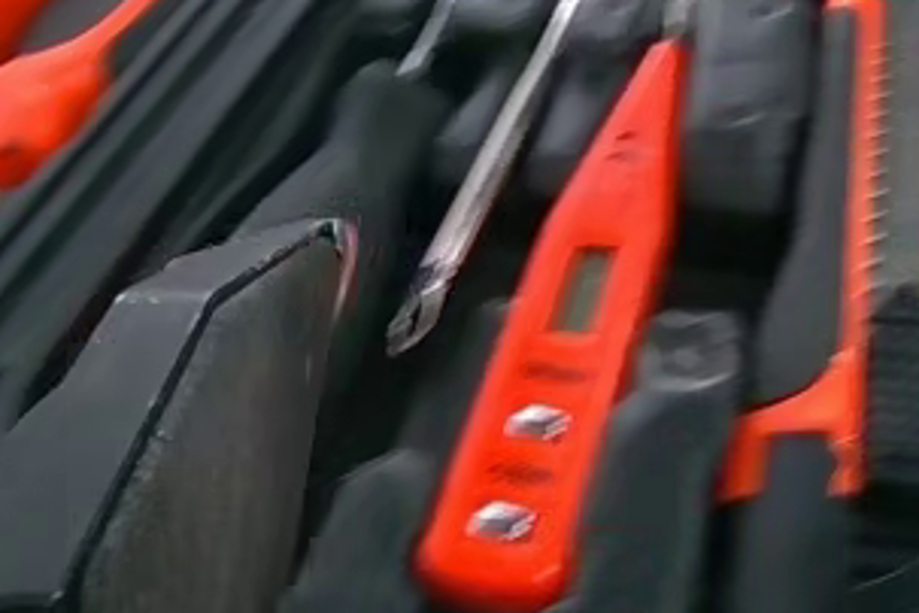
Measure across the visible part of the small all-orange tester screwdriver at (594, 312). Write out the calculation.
Real size ~ 1.8 cm
Edges: (520, 285), (640, 329)
Apparent size = sqrt((640 - 520)**2 + (329 - 285)**2) = 128 px
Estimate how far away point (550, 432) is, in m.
0.15
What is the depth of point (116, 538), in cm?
6.2
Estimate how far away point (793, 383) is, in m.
0.15
